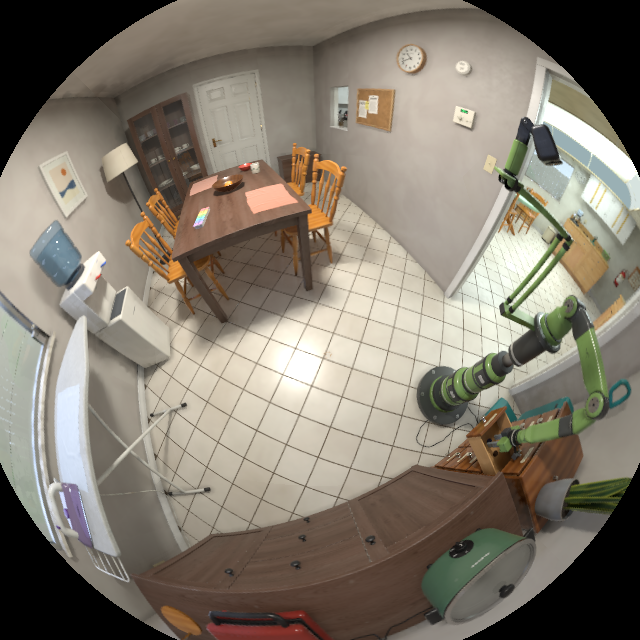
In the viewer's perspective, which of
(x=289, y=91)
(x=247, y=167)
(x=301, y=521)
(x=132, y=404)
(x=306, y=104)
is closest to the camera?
(x=301, y=521)

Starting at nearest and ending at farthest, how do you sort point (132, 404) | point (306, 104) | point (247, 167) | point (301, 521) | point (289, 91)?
point (301, 521), point (132, 404), point (247, 167), point (289, 91), point (306, 104)

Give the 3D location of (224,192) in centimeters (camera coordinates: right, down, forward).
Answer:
(-75.8, -101.2, 134.5)

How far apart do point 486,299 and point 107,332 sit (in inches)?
126.79

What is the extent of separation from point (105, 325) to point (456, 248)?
102.37 inches

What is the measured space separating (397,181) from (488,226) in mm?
1023

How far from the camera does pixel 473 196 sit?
1.011 meters

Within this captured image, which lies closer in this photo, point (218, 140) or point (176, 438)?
point (176, 438)

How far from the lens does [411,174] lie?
1434 millimetres

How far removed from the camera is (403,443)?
1100mm

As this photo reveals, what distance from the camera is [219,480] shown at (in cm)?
97.3

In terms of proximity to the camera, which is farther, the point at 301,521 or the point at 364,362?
the point at 364,362

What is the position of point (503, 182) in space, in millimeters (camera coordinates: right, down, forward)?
(385, -288, 253)

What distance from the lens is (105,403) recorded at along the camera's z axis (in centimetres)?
77.7

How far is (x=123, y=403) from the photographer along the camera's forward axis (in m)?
0.955

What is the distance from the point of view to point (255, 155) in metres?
2.462

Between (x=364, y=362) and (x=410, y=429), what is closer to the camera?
(x=410, y=429)

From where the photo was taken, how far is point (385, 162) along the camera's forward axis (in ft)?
5.351

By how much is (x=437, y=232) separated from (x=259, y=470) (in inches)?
87.11

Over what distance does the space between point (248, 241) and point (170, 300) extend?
1.053 metres

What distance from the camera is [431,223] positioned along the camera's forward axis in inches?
59.78

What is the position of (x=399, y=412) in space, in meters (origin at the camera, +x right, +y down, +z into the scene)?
(0.514, 0.598, 1.210)

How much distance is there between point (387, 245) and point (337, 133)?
5.738 ft
